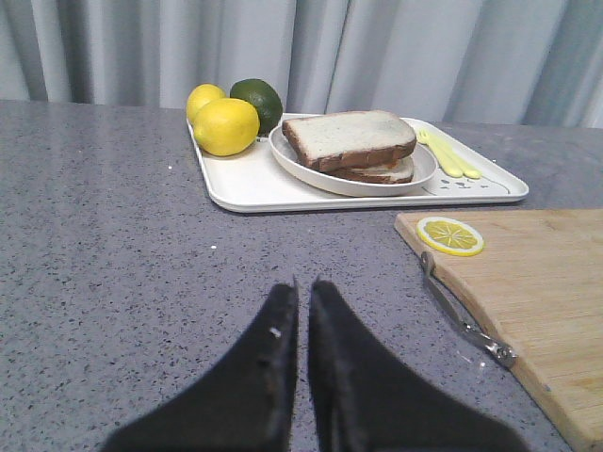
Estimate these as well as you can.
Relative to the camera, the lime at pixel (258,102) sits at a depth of 583 millimeters.
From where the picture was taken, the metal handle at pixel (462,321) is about 326 millimeters away.
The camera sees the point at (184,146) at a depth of 550 millimeters.
